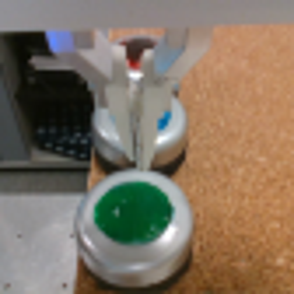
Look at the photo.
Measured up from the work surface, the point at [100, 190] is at 0.037 meters.
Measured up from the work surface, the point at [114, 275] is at 0.024 meters.
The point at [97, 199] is 0.037 meters above the work surface.
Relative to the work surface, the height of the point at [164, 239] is 0.035 meters.
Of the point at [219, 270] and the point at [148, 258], the point at [148, 258] is higher.
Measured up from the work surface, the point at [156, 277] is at 0.021 meters.
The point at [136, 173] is 0.037 meters above the work surface.
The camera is 0.217 meters above the work surface.
